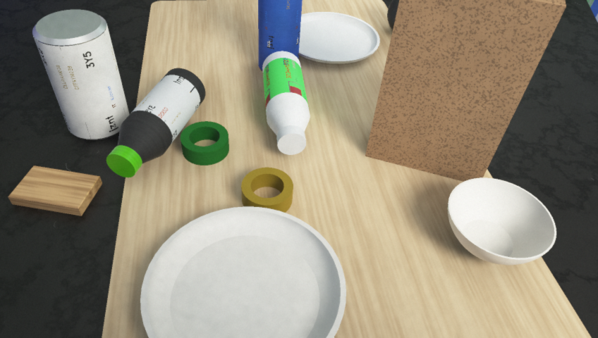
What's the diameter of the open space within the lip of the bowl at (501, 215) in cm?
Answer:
8.9cm
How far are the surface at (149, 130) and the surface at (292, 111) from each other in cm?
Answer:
14.6cm
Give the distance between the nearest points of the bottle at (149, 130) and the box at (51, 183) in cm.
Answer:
1.4cm
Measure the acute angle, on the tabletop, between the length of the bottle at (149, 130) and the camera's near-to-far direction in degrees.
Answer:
13°
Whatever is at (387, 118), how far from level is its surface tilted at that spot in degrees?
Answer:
90°
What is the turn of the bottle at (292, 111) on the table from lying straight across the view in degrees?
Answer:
84°
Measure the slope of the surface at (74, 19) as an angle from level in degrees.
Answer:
0°
